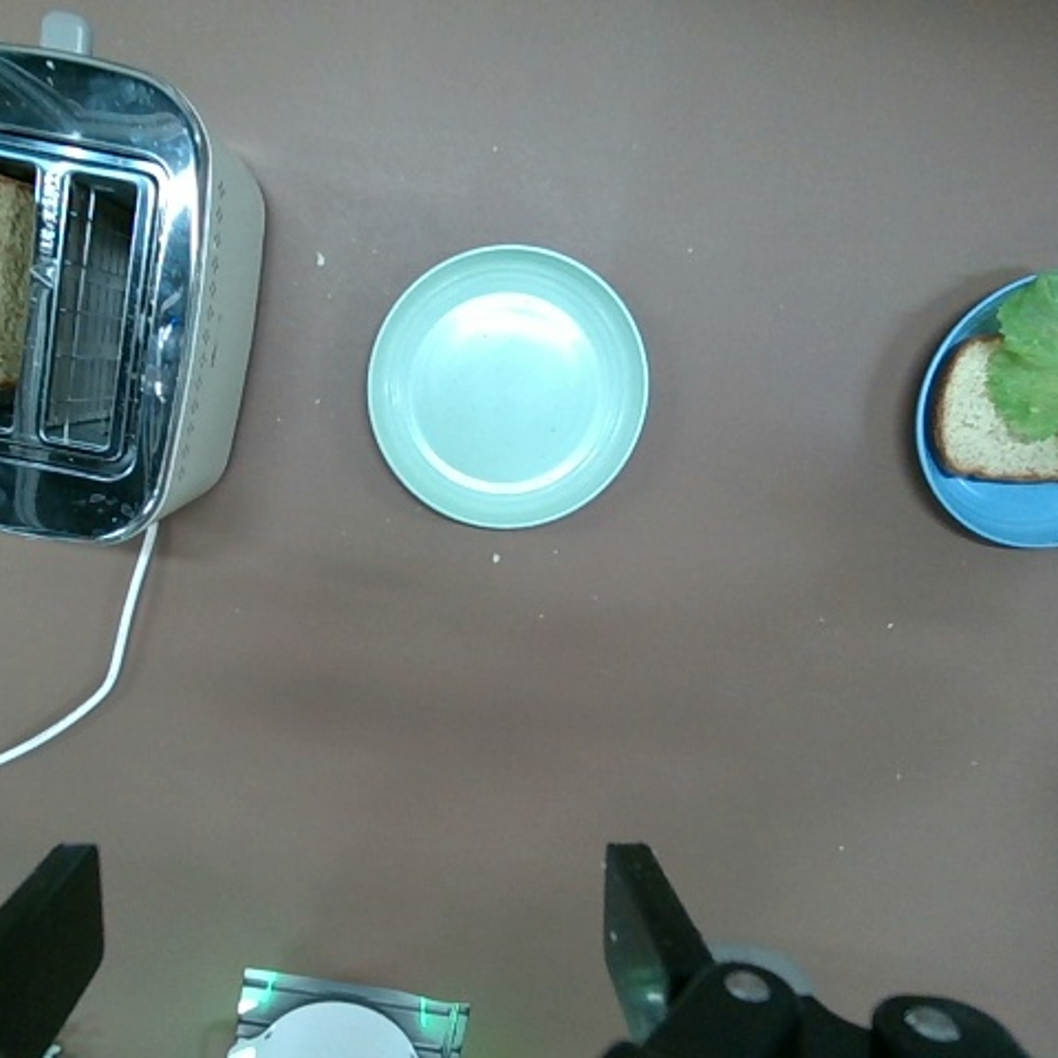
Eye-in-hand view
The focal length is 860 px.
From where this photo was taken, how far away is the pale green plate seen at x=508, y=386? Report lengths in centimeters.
61.6 cm
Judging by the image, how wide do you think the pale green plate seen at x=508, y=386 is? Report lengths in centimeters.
19.9 cm
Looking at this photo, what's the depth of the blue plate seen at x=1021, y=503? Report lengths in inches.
24.7 in
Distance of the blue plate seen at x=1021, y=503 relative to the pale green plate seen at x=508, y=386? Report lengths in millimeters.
393 mm
